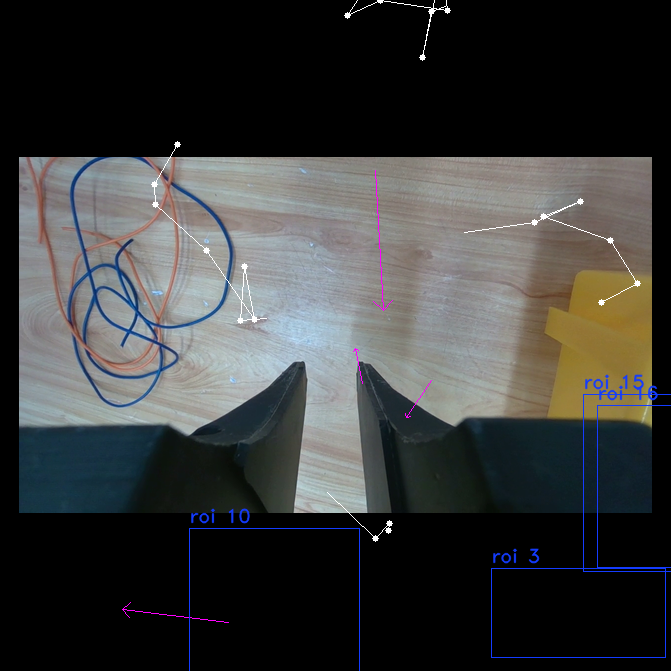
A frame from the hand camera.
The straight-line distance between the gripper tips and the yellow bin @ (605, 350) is 107 millimetres.
